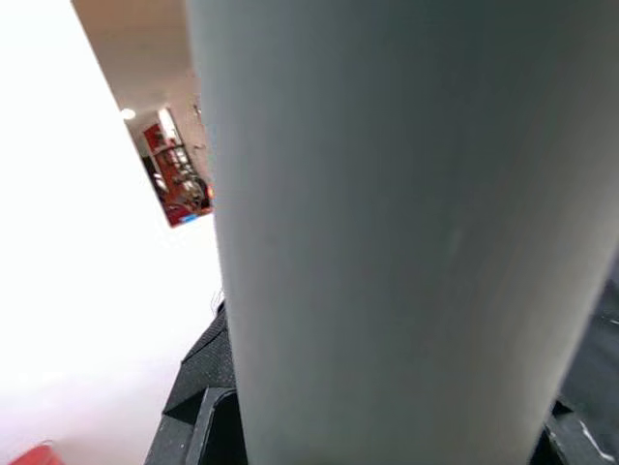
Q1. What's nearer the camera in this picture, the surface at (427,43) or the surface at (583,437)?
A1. surface at (427,43)

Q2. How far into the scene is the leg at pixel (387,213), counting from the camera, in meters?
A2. 0.042

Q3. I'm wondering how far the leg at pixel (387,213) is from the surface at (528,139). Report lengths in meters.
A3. 0.017

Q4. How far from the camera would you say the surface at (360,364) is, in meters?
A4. 0.051

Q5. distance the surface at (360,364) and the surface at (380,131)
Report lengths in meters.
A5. 0.030

